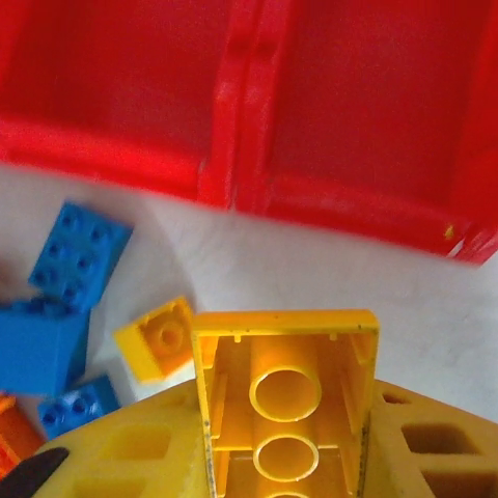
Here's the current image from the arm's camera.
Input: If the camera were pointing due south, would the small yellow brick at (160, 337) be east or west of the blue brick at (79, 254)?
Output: west
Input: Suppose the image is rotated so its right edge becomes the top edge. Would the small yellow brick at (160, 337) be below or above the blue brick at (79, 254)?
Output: above
